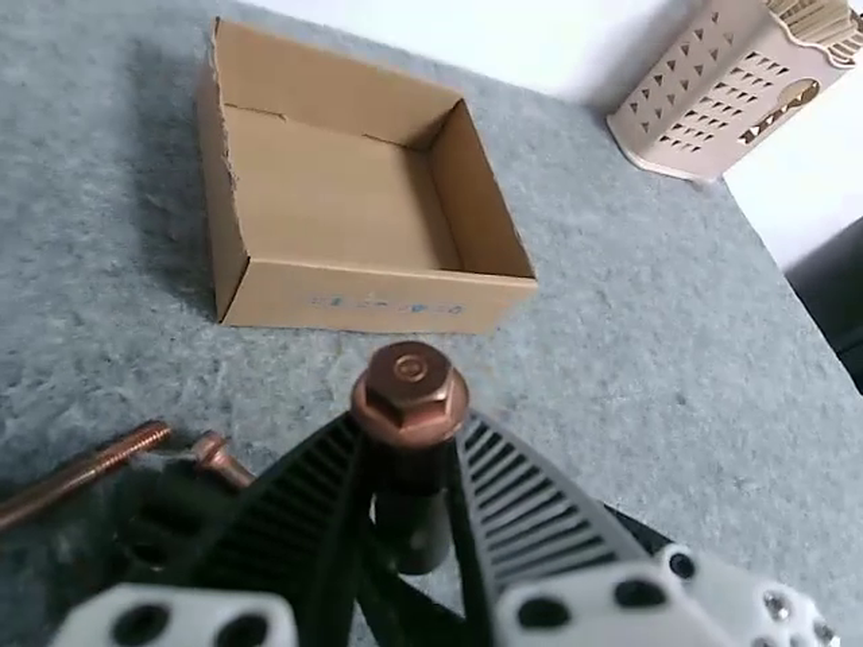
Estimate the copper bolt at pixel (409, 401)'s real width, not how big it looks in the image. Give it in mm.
20
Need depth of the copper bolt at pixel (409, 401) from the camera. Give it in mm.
106
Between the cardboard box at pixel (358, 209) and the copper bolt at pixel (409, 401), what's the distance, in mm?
258
